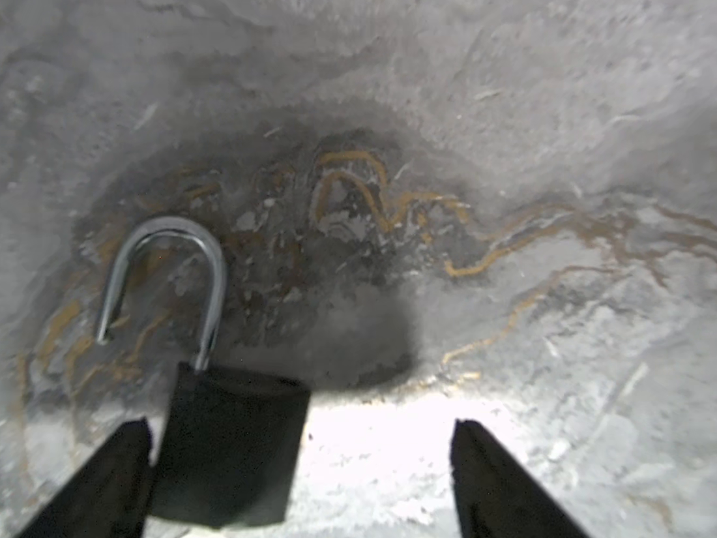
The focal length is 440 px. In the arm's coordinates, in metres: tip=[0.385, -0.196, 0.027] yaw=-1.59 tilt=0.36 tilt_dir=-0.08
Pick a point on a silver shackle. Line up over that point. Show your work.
Silver shackle: at (167, 224)
Where the gripper would land: (298, 427)
Gap right in the picture ≈ -0.030 m
Gap up in the picture ≈ 0.045 m
Picture right, in the arm's axes = (cos(yaw), sin(yaw)) = (cos(-1.59), sin(-1.59)) = (-0.019, -1.000)
Picture up, in the arm's axes = (-sin(yaw), cos(yaw)) = (1.000, -0.019)
Move = gap right × picture right + gap up × picture up = -0.030 × (-0.019, -1.000) + 0.045 × (1.000, -0.019) = (0.046, 0.029) m
New position = tip + move = (0.385, -0.196) + (0.046, 0.029) = (0.431, -0.167) m
Distance to move = √(0.046² + 0.029²) = 0.054 m
Lined up before moving (within 0.02 m)? 0.054 ≥ 0.02, so no
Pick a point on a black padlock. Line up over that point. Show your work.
Black padlock: at (233, 433)
Where the gripper would land: (298, 427)
Gap right in the picture ≈ -0.015 m
Gap up in the picture ≈ 0.001 m
Picture right, in the arm's axes = (cos(yaw), sin(yaw)) = (cos(-1.59), sin(-1.59)) = (-0.019, -1.000)
Picture up, in the arm's axes = (-sin(yaw), cos(yaw)) = (1.000, -0.019)
Move = gap right × picture right + gap up × picture up = -0.015 × (-0.019, -1.000) + 0.001 × (1.000, -0.019) = (0.001, 0.015) m
New position = tip + move = (0.385, -0.196) + (0.001, 0.015) = (0.386, -0.181) m
Distance to move = √(0.001² + 0.015²) = 0.015 m
Lined up before moving (within 0.02 m)? 0.015 < 0.02, so yes
